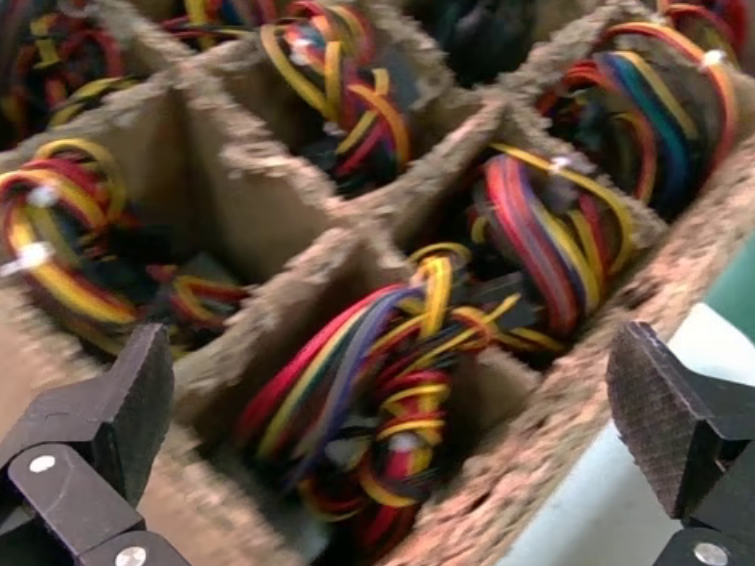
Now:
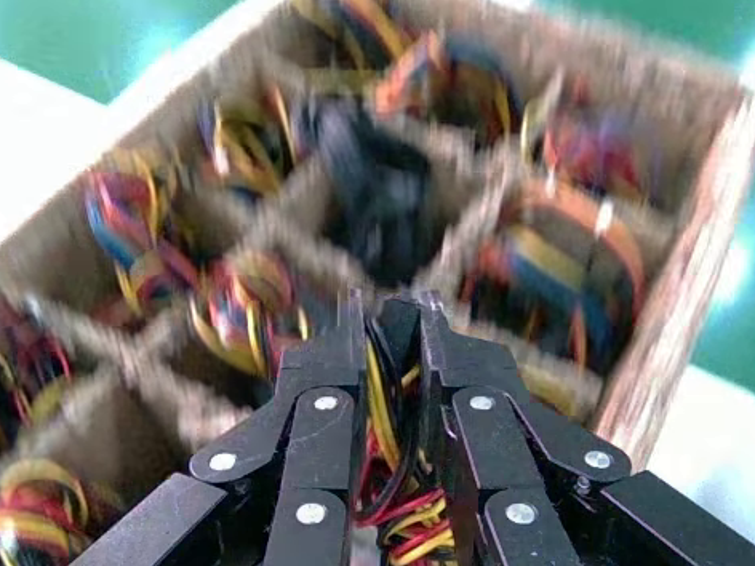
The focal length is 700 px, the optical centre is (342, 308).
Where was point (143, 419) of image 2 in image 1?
[180, 143]
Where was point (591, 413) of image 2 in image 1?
[652, 244]
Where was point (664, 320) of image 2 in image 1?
[750, 169]
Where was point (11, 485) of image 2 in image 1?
[47, 151]
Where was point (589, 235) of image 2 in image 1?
[691, 73]
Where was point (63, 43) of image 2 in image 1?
out of view
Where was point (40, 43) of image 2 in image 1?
out of view
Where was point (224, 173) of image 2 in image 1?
out of view
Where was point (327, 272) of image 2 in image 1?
[408, 43]
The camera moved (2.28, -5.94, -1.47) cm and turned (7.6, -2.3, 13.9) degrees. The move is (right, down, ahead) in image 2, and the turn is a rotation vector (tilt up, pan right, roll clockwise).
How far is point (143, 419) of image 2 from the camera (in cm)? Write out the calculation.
Match in image 1: (180, 143)
Lens distortion: small
With the camera's turn undone = (180, 143) rotated by (-7.6, 2.3, -13.9) degrees = (189, 278)
Parallax in y = 278 - 419 = -141 px
Pixels from centre = 278 - 308 = -30 px
Depth = (focal length * move down - pixels from centre * move ahead) / parallax = (700 * (-5.94) - (-30) * (-1.47)) / (-141) = (-4158 - 44.1) / (-141) = -4202.1 / (-141) = 29.8 cm
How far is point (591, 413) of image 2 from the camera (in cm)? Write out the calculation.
Match in image 1: (652, 244)
Lens distortion: small
With the camera's turn undone = (652, 244) rotated by (-7.6, 2.3, -13.9) degrees = (669, 259)
Parallax in y = 259 - 413 = -154 px
Pixels from centre = 259 - 308 = -49 px
Depth = (focal length * move down - pixels from centre * move ahead) / parallax = (700 * (-5.94) - (-49) * (-1.47)) / (-154) = (-4158 - 72.03) / (-154) = -4230.03 / (-154) = 27.5 cm
